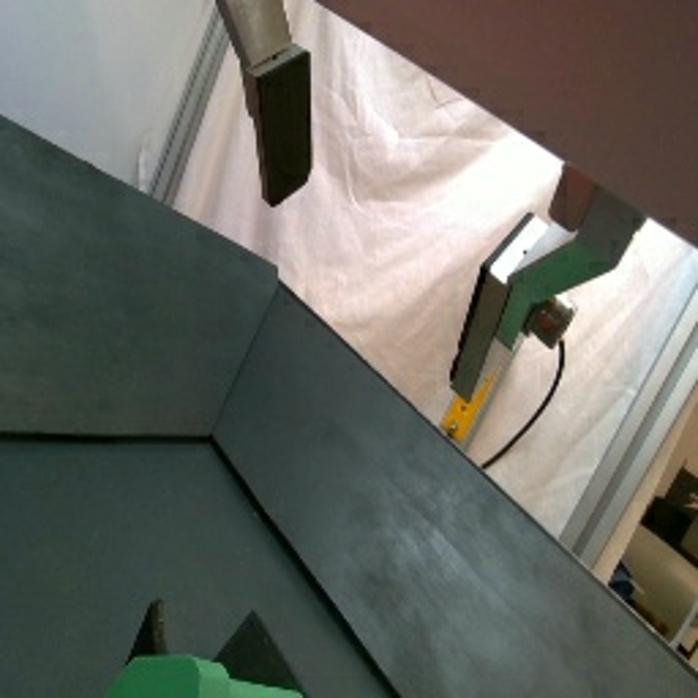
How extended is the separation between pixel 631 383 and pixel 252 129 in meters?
0.737

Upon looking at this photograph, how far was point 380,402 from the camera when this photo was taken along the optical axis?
537mm

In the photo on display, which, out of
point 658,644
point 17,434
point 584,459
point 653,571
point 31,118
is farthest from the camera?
point 653,571

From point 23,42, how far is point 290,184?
0.865 m

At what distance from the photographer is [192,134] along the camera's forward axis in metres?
0.929

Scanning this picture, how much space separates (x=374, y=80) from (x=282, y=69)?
677 millimetres

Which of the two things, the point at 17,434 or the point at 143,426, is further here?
the point at 143,426

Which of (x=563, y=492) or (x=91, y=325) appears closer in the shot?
(x=91, y=325)

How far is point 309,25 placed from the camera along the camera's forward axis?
2.626 feet

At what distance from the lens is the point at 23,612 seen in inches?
10.03

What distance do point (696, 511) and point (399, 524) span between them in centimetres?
415.0

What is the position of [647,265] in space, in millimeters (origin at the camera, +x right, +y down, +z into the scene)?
(372, -79, 512)

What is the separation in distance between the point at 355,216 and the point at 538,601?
502mm

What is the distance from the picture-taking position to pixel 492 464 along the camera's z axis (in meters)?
0.572

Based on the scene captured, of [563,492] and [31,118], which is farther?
[31,118]

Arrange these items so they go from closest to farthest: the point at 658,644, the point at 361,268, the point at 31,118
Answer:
the point at 658,644 → the point at 361,268 → the point at 31,118

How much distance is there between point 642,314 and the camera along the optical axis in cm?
50.3

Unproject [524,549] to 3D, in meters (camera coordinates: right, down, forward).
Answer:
(0.190, 0.153, 0.438)

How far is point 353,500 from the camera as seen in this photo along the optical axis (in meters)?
0.468

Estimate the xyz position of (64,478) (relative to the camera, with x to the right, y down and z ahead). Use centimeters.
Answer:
(-22.8, 7.8, 34.8)

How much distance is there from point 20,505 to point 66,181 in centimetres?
22.9

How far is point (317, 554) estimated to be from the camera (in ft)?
1.432

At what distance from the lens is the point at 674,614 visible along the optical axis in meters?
1.833
